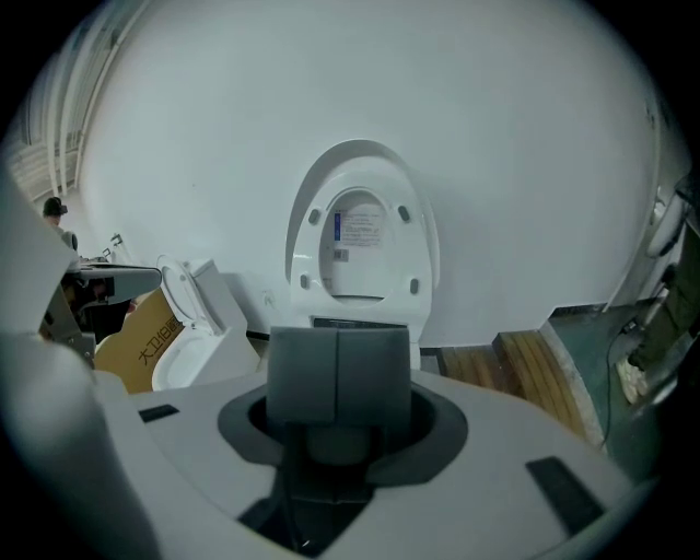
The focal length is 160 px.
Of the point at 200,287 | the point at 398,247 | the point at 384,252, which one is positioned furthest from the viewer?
the point at 200,287

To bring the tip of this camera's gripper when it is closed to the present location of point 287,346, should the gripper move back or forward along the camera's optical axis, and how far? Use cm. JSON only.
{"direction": "back", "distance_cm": 3.7}

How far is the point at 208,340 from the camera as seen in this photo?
63.3 centimetres

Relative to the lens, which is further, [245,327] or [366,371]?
[245,327]

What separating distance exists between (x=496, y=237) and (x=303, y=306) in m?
0.692

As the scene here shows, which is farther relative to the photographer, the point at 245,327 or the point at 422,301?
the point at 245,327

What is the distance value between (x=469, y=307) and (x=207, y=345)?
1.226m

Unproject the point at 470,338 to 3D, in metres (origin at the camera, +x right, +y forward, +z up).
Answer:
(0.685, 0.765, -0.306)

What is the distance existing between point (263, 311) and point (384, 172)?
885 millimetres

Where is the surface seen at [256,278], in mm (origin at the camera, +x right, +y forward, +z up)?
(-437, 743, 24)

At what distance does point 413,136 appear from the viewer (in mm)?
346

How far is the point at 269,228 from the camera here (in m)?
0.579

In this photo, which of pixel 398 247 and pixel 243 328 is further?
pixel 243 328

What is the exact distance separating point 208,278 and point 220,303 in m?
0.130

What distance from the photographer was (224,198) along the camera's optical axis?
52.6 cm

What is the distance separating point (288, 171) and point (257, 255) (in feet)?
1.235

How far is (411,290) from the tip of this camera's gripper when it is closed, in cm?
32.6

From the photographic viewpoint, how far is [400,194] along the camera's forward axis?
1.173 ft

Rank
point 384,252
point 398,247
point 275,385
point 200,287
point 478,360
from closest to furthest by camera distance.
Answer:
point 275,385
point 398,247
point 384,252
point 200,287
point 478,360

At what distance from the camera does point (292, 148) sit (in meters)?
0.407

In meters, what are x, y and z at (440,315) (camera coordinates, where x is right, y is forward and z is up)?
(0.431, 0.699, -0.150)

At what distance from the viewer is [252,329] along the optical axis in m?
1.023

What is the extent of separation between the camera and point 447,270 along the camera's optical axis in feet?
1.850

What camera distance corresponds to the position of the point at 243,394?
6.3 centimetres

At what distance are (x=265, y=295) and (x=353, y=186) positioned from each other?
2.227 ft

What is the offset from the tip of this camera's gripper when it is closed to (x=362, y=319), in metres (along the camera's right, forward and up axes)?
(0.055, 0.391, -0.060)

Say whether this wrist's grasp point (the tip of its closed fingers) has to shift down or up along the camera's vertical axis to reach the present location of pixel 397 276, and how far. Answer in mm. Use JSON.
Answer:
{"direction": "up", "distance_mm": 71}
